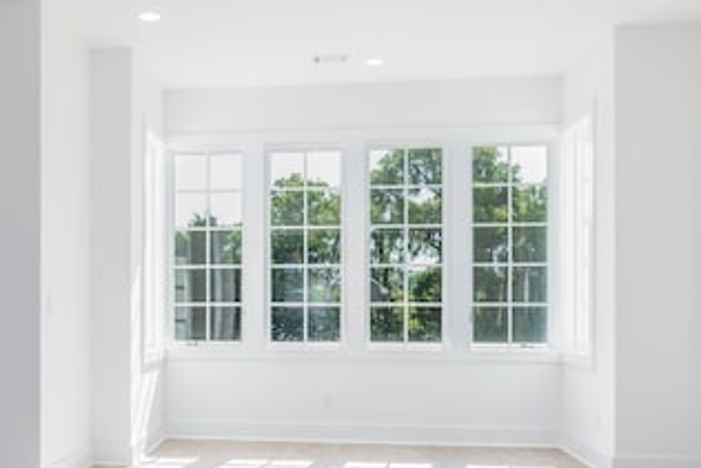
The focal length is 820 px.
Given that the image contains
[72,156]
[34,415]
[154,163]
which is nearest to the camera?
[34,415]

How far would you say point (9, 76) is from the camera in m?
4.79

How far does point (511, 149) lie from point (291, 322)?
2353 millimetres

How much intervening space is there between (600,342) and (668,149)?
4.55ft

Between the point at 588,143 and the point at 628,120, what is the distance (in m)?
0.69

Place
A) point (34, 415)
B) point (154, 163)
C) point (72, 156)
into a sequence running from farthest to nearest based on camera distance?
point (154, 163)
point (72, 156)
point (34, 415)

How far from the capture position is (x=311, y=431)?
691 cm

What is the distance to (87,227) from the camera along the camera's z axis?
18.9 feet

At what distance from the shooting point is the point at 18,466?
458 cm

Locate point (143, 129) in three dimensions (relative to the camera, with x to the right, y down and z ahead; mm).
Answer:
(-1628, -820, 6325)

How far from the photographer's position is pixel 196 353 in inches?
273

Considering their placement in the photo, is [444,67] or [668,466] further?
[444,67]

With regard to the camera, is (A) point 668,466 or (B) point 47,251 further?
(A) point 668,466

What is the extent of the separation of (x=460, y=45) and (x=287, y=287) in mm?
2403

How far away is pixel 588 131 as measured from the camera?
260 inches

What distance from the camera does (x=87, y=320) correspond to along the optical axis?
18.6 ft

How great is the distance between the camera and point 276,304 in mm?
7105

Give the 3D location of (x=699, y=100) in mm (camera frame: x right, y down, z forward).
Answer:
(2262, -852, 5983)

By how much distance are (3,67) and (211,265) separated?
110 inches

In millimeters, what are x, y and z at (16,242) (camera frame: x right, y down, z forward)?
(-2011, 43, 4700)

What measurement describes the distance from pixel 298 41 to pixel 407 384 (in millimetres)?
2968

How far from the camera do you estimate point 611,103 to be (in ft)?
19.9

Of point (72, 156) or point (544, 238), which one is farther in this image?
point (544, 238)
